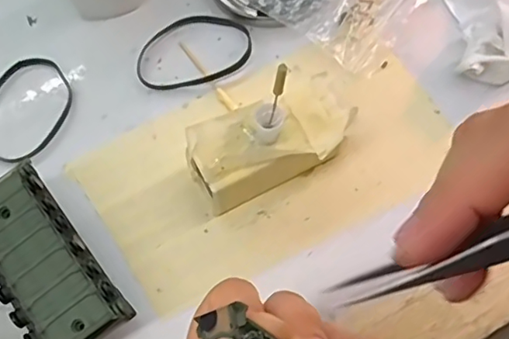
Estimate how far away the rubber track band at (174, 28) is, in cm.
33.0
